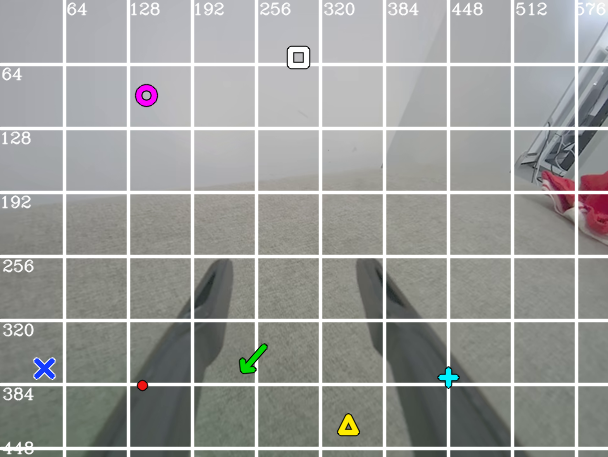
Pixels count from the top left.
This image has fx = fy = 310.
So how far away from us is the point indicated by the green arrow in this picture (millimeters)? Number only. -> 126
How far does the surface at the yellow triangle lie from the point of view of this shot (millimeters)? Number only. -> 119
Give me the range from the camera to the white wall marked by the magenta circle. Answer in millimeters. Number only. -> 325
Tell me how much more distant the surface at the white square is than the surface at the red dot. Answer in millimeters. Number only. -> 349
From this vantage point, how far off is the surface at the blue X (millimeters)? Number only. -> 110
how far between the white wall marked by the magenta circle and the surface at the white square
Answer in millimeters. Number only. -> 205
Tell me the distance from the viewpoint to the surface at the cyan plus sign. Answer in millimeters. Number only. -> 63
